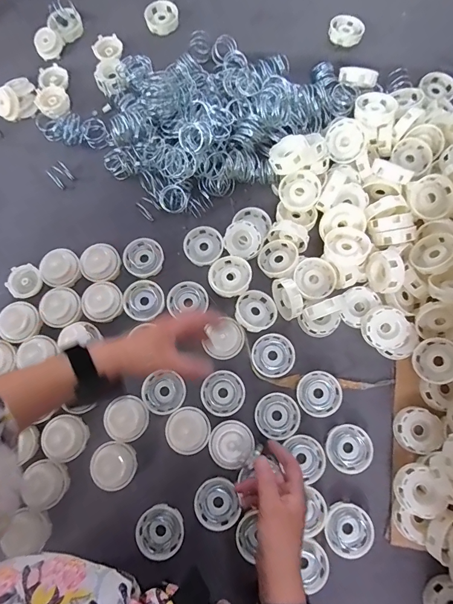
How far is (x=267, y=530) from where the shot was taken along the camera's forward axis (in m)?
0.342

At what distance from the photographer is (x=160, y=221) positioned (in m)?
0.577

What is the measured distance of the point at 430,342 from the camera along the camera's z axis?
1.606ft

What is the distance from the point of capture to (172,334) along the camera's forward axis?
1.289ft

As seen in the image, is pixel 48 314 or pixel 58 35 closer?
pixel 48 314

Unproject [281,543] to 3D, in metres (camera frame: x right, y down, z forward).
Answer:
(0.053, 0.233, 0.339)

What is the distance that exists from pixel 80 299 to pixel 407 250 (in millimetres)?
495

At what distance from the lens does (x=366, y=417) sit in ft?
1.617

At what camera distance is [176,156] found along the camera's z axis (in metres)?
0.525

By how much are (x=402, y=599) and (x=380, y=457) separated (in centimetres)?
16.3

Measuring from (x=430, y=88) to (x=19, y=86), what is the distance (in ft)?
2.312

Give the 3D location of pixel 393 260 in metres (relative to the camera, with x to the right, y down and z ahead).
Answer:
(0.221, -0.056, 0.466)

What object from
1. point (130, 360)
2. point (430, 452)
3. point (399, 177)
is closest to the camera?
point (130, 360)

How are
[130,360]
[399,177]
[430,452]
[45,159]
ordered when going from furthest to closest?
[45,159]
[399,177]
[430,452]
[130,360]

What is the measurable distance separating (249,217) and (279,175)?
0.262 ft

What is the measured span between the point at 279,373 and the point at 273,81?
439mm

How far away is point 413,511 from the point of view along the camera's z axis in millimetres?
435

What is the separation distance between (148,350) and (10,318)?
0.263 m

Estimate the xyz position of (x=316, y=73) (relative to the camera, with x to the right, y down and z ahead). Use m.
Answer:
(0.152, -0.386, 0.594)

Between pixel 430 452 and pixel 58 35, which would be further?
pixel 58 35

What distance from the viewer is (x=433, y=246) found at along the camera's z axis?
49.7 cm

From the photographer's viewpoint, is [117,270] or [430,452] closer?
[430,452]

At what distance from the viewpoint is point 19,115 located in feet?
1.991
